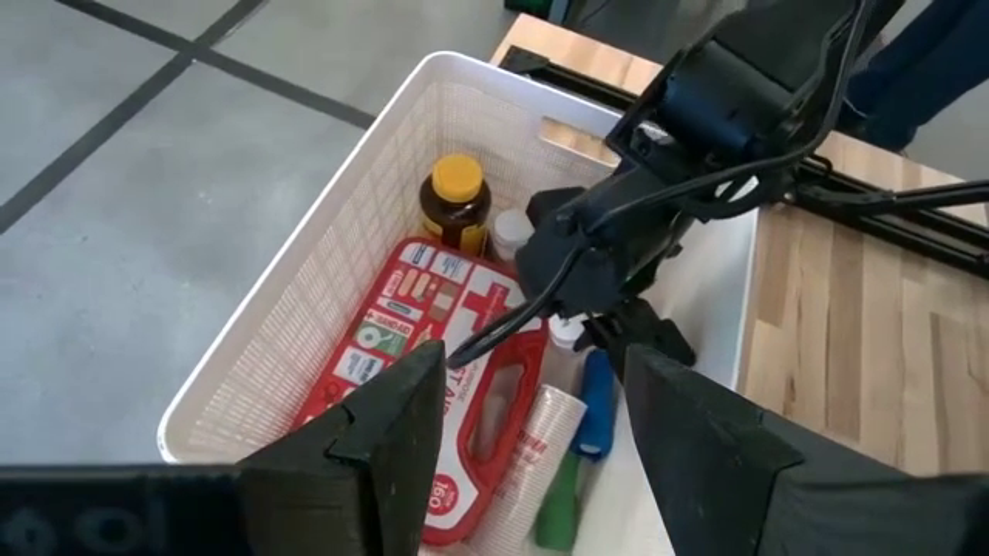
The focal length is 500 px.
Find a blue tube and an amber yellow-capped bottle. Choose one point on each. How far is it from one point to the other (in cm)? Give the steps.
Blue tube: at (595, 405), depth ~ 46.3 cm
Amber yellow-capped bottle: at (458, 195), depth ~ 45.4 cm
Difference in the image plane ~ 23.1 cm
Depth difference = 46.3 - 45.4 = 0.9 cm
Distance = sqrt(difference in the image plane**2 + depth difference**2) = sqrt(23.1**2 + 0.9**2) = 23.1 cm
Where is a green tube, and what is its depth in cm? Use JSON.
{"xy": [552, 507], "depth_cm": 43.3}
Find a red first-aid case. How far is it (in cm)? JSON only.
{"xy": [384, 331], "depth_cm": 42.8}
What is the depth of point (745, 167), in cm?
25.8
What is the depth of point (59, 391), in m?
1.257
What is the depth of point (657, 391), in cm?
8.9
